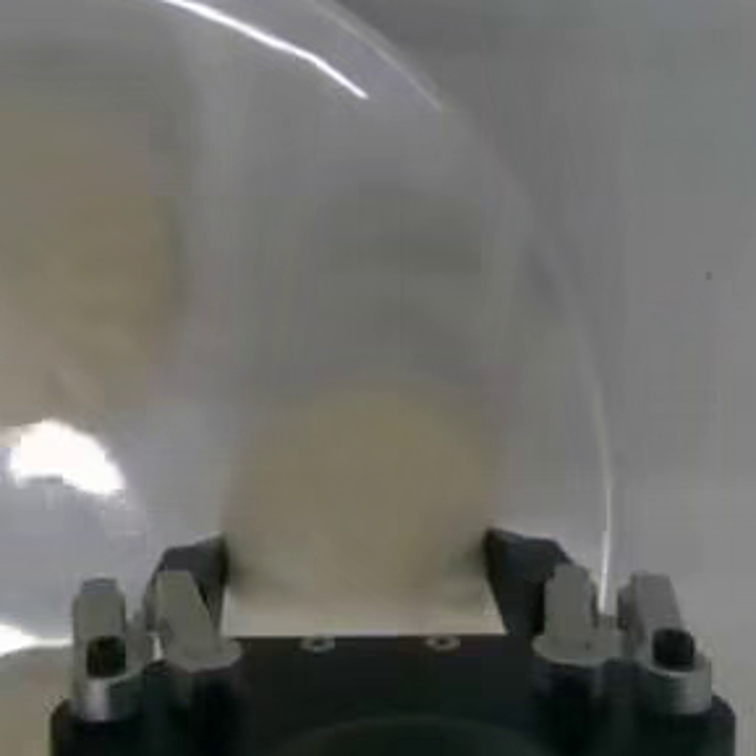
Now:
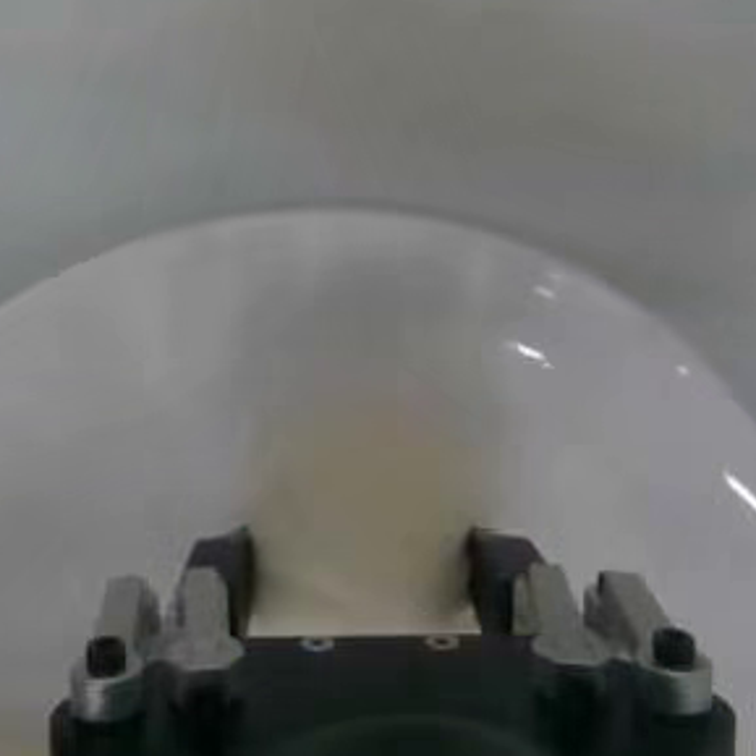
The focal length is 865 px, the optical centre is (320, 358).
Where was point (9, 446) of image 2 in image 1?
out of view
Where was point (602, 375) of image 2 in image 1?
[304, 109]
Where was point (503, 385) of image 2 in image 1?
[194, 119]
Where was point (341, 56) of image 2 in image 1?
out of view
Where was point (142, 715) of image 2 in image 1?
on the gripper
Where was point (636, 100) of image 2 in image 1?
out of view
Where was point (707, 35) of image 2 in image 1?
out of view
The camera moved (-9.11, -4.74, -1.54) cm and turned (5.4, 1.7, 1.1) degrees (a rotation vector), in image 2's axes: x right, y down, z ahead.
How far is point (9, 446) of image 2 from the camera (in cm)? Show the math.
Same point in image 1: out of view, so can't triangulate
Depth: about 21.5 cm
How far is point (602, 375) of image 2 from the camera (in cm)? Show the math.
Same point in image 1: (304, 109)
Lens distortion: small
Corrected for the turn = (304, 109) rotated by (-5.4, -1.7, -1.1) degrees = (275, 196)
Parallax in x = 275 - 602 = -327 px
Pixels from centre = 275 - 320 = -45 px
Depth = (focal length * move right - pixels from centre * move ahead) / parallax = (865 * (-9.11) - (-45) * (-1.54)) / (-327) = (-7880.15 - 69.3) / (-327) = -7949.45 / (-327) = 24.3 cm
